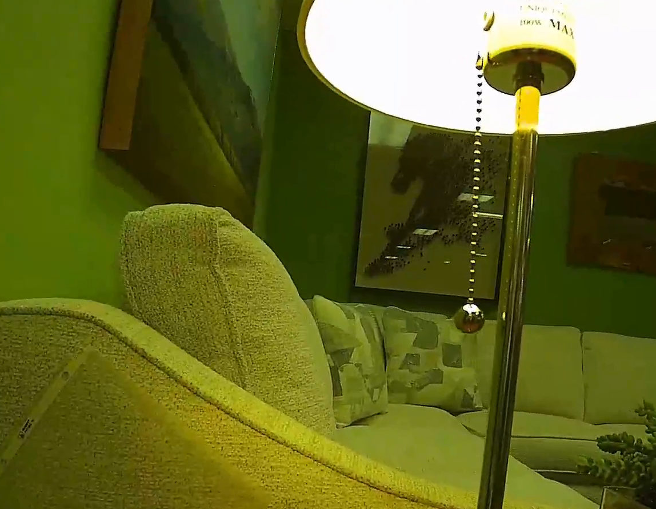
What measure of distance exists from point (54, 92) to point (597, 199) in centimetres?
292.0

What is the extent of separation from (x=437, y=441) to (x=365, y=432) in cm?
22.9

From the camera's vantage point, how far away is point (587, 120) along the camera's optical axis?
0.367m

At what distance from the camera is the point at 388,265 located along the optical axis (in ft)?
9.495

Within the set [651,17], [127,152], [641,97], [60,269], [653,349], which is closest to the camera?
[651,17]

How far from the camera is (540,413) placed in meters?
2.510

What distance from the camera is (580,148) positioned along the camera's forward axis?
10.072ft

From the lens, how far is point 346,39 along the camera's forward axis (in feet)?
1.035

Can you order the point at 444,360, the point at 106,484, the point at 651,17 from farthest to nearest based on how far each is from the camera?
the point at 444,360
the point at 106,484
the point at 651,17

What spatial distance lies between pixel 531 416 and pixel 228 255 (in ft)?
6.934

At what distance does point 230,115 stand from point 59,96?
2.882ft

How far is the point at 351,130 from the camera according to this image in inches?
117.97

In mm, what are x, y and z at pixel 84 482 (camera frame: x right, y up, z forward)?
(-230, -205, 480)

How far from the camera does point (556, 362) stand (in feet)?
8.489

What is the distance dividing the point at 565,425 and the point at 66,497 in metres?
2.216

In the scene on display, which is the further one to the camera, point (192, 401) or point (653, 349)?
point (653, 349)

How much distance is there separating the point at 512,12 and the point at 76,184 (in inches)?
28.09

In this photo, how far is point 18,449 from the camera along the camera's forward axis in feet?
1.587

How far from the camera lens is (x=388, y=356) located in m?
2.321

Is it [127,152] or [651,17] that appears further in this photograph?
[127,152]

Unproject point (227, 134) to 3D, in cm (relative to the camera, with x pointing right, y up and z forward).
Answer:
(-27.8, 34.6, 162.7)

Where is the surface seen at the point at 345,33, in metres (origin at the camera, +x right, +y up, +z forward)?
(0.010, 0.118, 0.311)

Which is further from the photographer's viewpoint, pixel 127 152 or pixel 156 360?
pixel 127 152
